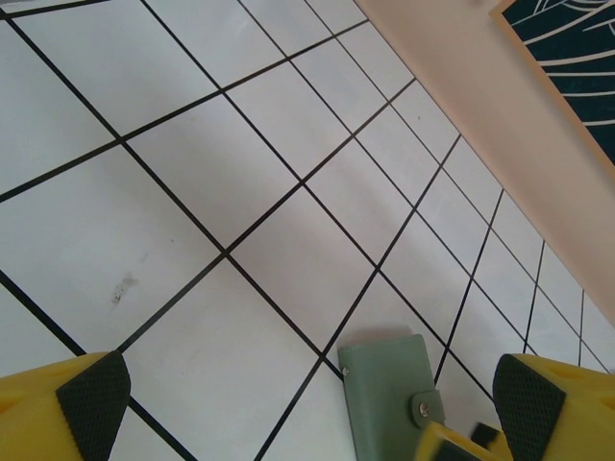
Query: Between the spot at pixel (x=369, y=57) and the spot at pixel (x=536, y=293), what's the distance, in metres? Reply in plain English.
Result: Measured point to point, the spot at pixel (x=369, y=57) and the spot at pixel (x=536, y=293) are 0.362 m apart.
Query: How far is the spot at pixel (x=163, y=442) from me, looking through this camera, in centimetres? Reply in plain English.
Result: Relative to the camera, the spot at pixel (x=163, y=442) sits at a depth of 19.4 cm.
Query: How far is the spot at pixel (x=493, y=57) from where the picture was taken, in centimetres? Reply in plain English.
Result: Looking through the camera, the spot at pixel (x=493, y=57) is about 48.7 cm away.
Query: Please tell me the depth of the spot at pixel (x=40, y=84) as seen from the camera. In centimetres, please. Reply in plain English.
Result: From the viewpoint of this photo, the spot at pixel (x=40, y=84) is 22.8 cm away.
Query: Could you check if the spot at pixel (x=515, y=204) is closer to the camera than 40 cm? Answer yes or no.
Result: no
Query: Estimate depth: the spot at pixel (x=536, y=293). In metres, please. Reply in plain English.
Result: The camera sees the spot at pixel (x=536, y=293) at a depth of 0.476 m.
